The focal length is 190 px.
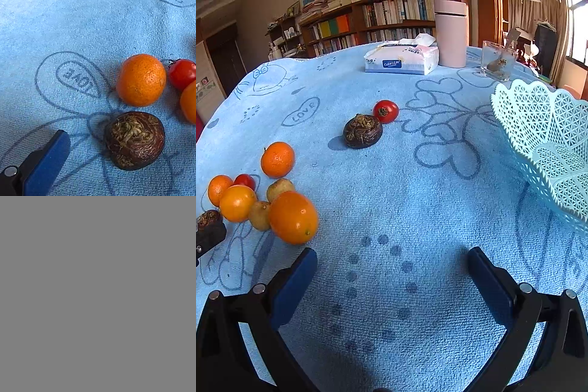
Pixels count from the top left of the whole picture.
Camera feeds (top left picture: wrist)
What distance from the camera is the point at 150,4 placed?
208mm

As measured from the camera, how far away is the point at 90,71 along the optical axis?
6.59 inches

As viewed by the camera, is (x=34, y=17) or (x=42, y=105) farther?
(x=34, y=17)

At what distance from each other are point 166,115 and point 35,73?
12.2 cm

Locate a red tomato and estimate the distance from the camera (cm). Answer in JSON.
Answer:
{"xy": [184, 74], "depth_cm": 13.2}

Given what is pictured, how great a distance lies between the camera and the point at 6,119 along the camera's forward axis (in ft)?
0.492

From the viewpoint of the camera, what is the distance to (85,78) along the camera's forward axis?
164mm

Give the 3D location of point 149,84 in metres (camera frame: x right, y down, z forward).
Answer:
(0.033, -0.008, 0.120)

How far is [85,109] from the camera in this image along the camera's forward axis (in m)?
0.147

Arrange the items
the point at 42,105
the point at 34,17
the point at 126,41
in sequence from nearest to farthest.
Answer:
the point at 42,105 → the point at 126,41 → the point at 34,17

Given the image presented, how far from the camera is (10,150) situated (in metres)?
0.136

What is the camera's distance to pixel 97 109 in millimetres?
146

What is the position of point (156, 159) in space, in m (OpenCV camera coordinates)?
(0.035, 0.040, 0.112)

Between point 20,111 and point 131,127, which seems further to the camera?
point 20,111

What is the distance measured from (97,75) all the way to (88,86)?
1.4 centimetres

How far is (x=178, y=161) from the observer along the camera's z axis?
0.115 meters

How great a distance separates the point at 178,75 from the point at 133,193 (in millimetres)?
92

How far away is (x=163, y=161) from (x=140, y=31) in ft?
0.432

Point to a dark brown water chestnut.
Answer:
(135, 140)
